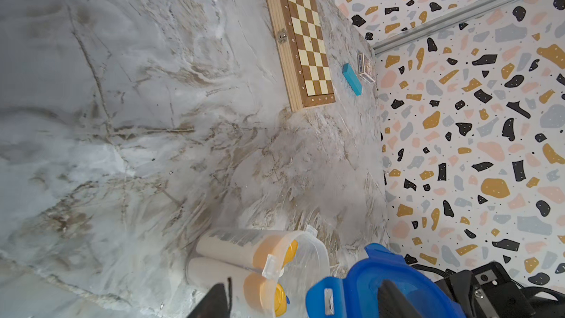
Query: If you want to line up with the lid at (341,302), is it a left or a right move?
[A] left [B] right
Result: B
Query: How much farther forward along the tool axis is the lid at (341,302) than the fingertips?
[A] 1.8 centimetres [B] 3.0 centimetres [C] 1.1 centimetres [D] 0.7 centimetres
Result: B
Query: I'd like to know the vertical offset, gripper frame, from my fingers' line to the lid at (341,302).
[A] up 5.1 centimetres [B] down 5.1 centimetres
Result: B
